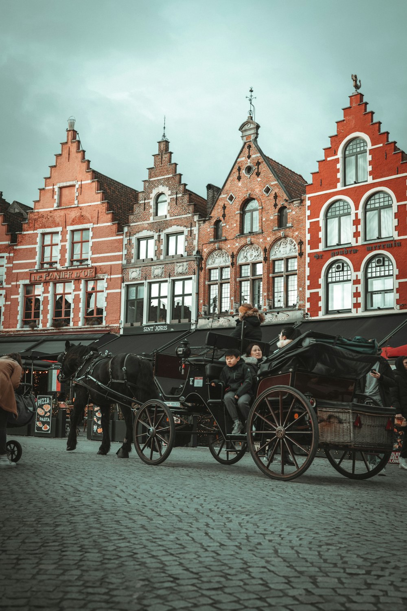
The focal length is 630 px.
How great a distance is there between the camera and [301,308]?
23.6m

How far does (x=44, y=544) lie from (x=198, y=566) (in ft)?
3.50

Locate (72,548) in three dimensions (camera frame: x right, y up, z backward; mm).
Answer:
(-793, -1467, -3801)

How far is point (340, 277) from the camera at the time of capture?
2314 cm

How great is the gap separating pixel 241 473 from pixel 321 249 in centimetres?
1675

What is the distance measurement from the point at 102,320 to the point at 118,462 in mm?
20511

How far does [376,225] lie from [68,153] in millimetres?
16968

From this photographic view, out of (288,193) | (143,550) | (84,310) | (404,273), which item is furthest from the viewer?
(84,310)

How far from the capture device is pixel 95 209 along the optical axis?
101ft

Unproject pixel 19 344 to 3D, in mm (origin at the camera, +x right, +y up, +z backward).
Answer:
(-8770, -1855, -30016)

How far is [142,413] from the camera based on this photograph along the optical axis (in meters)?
8.74

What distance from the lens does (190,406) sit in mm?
8945

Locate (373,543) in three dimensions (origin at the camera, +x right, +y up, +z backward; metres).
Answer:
(1.11, -1.55, -4.11)

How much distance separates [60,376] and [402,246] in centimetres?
1416

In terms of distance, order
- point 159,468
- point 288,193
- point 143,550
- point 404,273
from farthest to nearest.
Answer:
point 288,193 → point 404,273 → point 159,468 → point 143,550

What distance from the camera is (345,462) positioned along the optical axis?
10.5 metres

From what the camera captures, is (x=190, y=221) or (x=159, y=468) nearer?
(x=159, y=468)

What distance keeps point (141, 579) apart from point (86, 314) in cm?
2712

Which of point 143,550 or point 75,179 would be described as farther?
point 75,179

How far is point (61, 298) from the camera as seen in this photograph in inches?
1208

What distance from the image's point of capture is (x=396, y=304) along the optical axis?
2131 cm

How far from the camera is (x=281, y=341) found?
27.8 ft

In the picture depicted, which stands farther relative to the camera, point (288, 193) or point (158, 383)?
point (288, 193)
